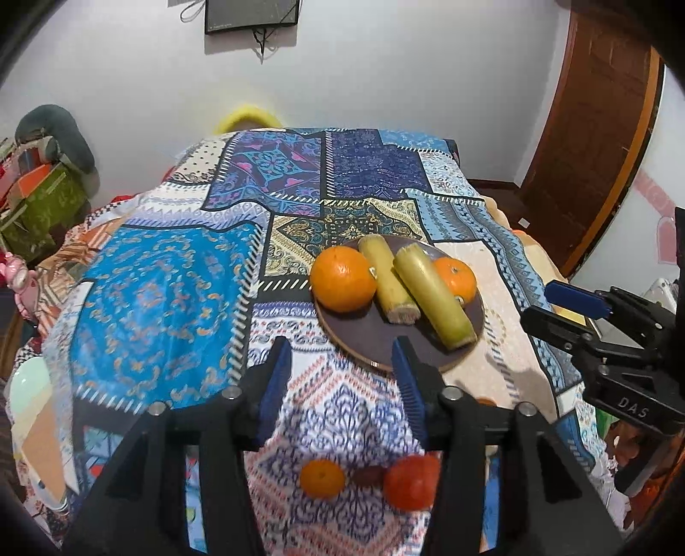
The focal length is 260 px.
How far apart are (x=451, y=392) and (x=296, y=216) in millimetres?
349

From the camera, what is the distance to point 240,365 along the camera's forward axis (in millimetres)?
222

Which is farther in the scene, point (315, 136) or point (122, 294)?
point (315, 136)

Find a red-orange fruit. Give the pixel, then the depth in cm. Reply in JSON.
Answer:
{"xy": [410, 480], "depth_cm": 13.8}

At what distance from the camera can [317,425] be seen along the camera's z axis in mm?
197

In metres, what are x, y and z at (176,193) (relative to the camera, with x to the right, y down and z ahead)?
(-0.282, -0.138, 0.366)

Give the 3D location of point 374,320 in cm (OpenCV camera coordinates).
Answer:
(3.2, 4.7, 27.3)

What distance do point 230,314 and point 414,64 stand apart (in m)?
1.460

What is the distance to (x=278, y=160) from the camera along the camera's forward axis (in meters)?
0.461

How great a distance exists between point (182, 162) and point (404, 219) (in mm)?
427

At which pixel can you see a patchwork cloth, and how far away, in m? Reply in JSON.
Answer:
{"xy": [180, 274], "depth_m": 0.255}

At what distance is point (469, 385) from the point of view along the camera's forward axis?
22.8cm

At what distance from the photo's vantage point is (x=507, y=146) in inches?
62.08

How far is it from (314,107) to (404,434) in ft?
4.399

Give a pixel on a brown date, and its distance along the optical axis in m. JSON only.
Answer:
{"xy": [369, 476], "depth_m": 0.161}

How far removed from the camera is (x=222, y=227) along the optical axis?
0.339 m

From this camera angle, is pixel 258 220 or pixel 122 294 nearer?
pixel 122 294

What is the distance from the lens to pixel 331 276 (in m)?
0.239

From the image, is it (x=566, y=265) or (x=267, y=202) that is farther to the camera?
(x=566, y=265)

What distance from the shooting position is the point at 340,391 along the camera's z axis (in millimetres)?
219

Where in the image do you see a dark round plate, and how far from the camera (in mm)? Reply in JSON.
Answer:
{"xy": [368, 342], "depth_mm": 249}

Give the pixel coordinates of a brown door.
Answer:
(591, 128)
